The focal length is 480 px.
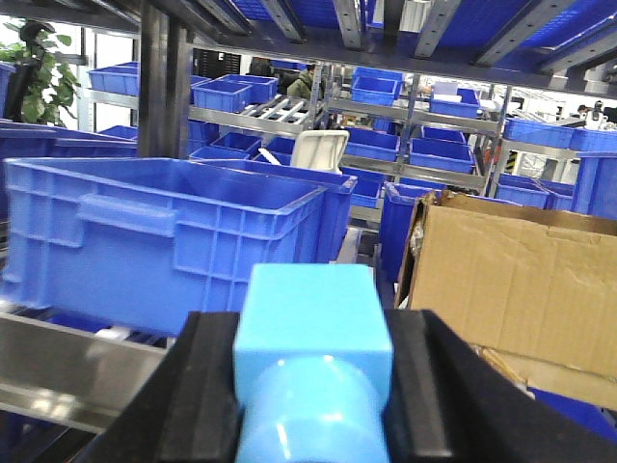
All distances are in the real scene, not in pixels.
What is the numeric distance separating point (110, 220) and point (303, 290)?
1.425 feet

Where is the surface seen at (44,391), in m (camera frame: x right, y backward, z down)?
(-0.275, -0.506, 0.183)

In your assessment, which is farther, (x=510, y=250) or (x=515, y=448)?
(x=510, y=250)

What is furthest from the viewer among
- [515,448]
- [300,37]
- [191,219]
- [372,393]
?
[300,37]

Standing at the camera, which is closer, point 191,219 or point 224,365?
point 224,365

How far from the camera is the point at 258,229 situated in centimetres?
47.4

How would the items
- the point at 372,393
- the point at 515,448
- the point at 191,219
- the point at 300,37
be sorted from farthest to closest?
the point at 300,37 → the point at 191,219 → the point at 372,393 → the point at 515,448

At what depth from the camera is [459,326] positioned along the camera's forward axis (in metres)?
0.52

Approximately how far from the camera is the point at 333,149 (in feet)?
8.09

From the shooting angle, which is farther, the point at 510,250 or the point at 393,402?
the point at 510,250

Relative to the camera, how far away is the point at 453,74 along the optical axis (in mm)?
1058

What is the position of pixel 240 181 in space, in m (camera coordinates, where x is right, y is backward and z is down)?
(-0.121, -0.854, -0.062)

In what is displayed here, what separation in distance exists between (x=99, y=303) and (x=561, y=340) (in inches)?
19.27

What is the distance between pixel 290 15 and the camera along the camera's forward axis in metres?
0.95

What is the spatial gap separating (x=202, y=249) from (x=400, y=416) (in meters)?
0.43

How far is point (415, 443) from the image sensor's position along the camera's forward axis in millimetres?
78

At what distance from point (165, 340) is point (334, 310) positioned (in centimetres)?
48.1

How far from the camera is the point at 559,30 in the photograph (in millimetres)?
892

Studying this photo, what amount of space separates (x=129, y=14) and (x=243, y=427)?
3.475 feet

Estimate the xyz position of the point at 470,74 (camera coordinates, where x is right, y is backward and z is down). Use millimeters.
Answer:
(358, -1062, -312)

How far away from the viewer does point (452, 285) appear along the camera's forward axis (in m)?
0.52

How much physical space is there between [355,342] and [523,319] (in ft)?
1.56

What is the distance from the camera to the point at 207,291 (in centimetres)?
50.7
